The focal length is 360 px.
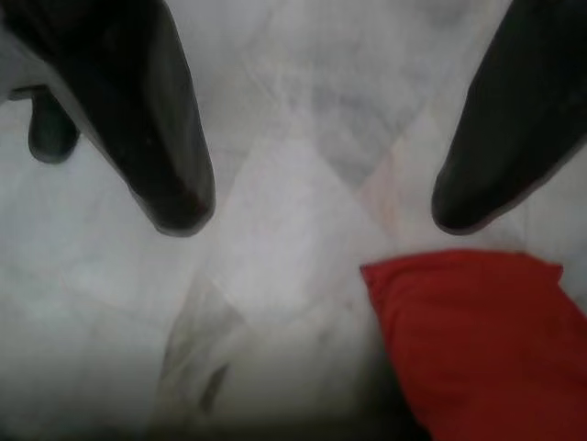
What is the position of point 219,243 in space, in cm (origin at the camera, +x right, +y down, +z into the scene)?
(-13.3, 3.1, 63.1)

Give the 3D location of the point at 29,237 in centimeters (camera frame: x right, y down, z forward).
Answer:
(-44.2, 2.0, 59.3)

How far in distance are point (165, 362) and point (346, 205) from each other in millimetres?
427

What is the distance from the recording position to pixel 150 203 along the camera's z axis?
0.075 metres

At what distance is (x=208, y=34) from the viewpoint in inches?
23.53

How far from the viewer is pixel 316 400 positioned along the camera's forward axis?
701 millimetres

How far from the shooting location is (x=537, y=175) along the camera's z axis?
78 mm

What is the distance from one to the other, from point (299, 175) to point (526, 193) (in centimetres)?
56.2

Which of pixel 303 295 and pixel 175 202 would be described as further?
pixel 303 295

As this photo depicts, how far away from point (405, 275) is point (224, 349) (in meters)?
0.350

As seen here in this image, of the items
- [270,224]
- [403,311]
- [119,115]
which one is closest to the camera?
[119,115]

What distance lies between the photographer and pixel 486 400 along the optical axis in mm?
383

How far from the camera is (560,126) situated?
0.072 meters

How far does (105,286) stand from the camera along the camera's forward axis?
0.614m

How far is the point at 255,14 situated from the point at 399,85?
279mm

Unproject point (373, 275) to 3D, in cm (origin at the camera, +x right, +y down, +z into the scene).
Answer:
(13.9, 8.9, 64.8)

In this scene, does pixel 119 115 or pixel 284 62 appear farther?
pixel 284 62

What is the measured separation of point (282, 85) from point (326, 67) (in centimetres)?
8.3

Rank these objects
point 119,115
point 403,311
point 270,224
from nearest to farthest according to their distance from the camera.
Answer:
point 119,115 < point 403,311 < point 270,224

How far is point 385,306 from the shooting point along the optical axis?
605mm

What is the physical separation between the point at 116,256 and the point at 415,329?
1.643ft

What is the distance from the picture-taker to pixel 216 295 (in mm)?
639
